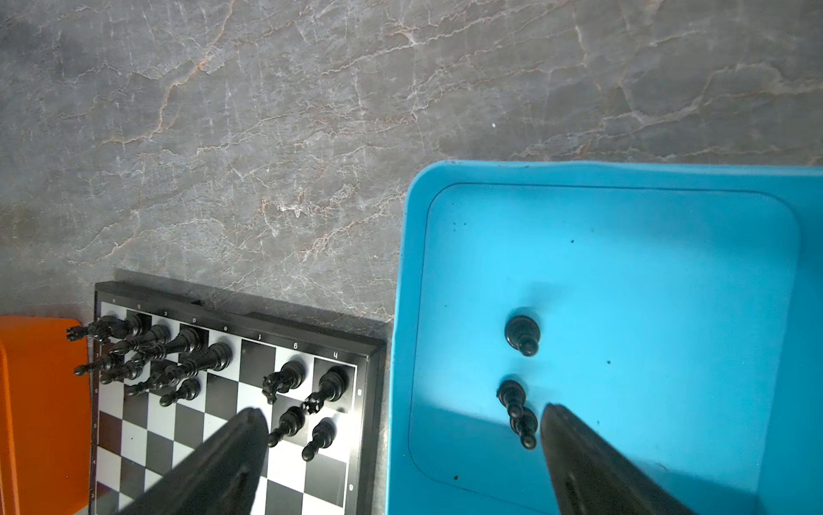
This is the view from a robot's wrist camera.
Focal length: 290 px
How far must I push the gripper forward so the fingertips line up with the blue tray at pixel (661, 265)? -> In the pointing direction, the distance still to close between the jaws and the blue tray at pixel (661, 265) is 73 mm.
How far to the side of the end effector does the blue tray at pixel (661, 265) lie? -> The left/right gap between the gripper fingers and the blue tray at pixel (661, 265) measures 141 mm to the right.
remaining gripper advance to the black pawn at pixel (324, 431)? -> The forward distance from the fingertips along the approach axis to the black pawn at pixel (324, 431) is 63 mm.
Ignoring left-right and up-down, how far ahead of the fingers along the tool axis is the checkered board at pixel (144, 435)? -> The remaining forward travel before the fingers are even with the checkered board at pixel (144, 435) is 99 mm.
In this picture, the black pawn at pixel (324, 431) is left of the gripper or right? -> With respect to the fingers, the black pawn at pixel (324, 431) is located on the left.
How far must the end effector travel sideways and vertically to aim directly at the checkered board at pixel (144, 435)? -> Lining the jaws up with the checkered board at pixel (144, 435) requires a translation of 224 mm to the left and 156 mm down.
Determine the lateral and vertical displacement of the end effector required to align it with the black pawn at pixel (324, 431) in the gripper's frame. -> The sideways and vertical offset from the gripper's axis to the black pawn at pixel (324, 431) is 51 mm to the left and 100 mm down.
